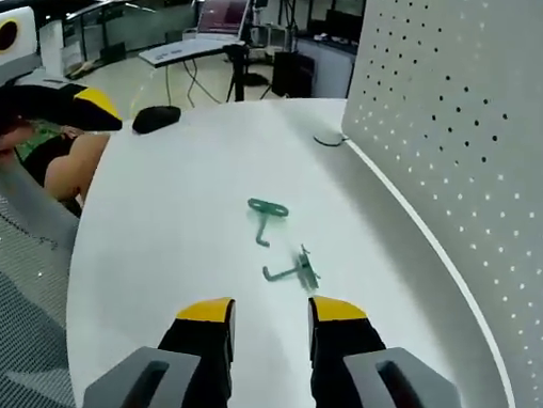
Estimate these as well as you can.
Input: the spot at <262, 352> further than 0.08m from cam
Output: Yes
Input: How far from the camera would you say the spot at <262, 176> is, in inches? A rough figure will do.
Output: Somewhere near 11in.
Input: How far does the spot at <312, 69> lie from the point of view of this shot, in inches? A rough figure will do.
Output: The spot at <312, 69> sits about 82in away.
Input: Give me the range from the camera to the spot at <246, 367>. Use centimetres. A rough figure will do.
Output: The camera is 14cm from the spot at <246, 367>.
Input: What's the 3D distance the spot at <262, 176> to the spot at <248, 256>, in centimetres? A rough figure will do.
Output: Approximately 12cm.
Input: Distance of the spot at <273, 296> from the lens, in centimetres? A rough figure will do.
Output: 18cm, roughly.
